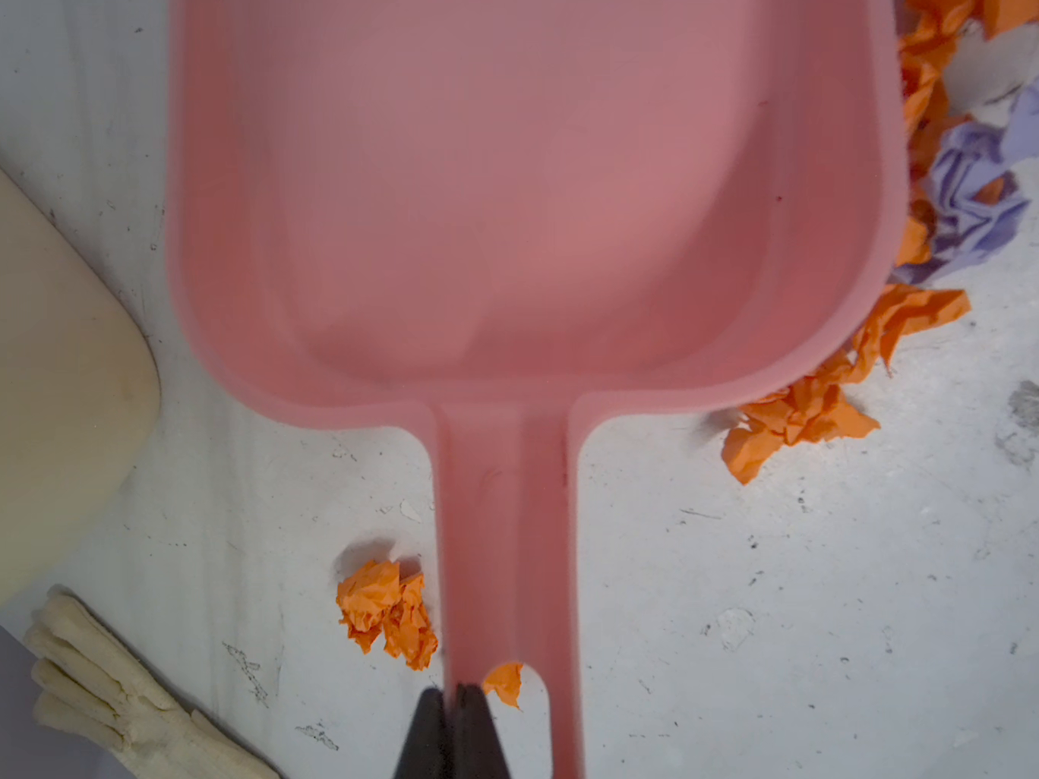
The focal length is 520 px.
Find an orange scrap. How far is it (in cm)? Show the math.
Location: (380, 600)
Edge pixels: (348, 627), (425, 609)
Size in pixels = √((425 − 348)² + (627 − 609)²) = 79 px
Physical size ≈ 3.4 cm
Distance = focal length × physical size ÷ size in pixels = 520 × 3.4 ÷ 79 = 22.4 cm
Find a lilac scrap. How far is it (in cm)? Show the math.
Location: (977, 227)
Edge pixels: (941, 150), (1027, 207)
Size in pixels = √((1027 − 941)² + (207 − 150)²) = 103 px
Physical size ≈ 2.0 cm
Distance = focal length × physical size ÷ size in pixels = 520 × 2.0 ÷ 103 = 10.1 cm
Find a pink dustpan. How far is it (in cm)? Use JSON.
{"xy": [537, 208], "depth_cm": 13.5}
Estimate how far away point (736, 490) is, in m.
0.170
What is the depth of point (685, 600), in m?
0.191
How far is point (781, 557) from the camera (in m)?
0.173
